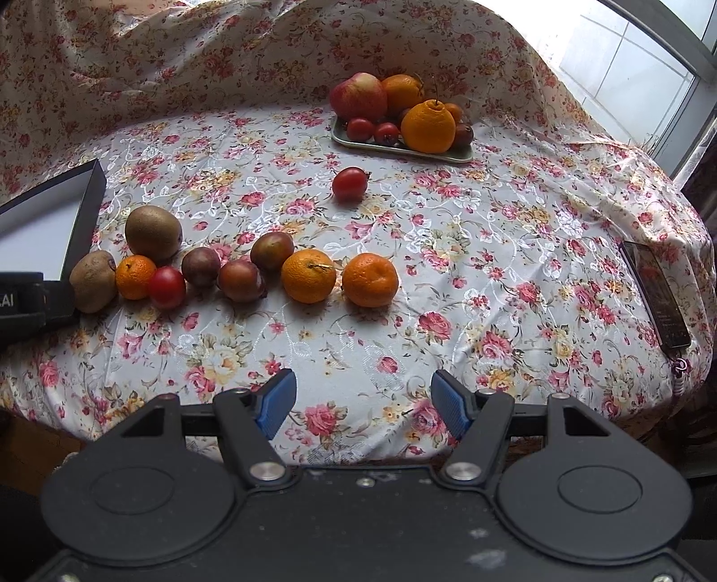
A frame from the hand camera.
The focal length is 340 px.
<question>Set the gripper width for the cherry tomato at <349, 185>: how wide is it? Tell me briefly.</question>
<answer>Just about 34 millimeters.</answer>
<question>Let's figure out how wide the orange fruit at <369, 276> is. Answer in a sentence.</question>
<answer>It measures about 43 millimeters.</answer>
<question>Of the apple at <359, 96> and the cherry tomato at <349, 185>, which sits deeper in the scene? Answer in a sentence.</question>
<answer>The apple is the farther one.</answer>
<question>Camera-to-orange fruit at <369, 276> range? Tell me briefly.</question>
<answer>Maybe 247 millimeters.</answer>
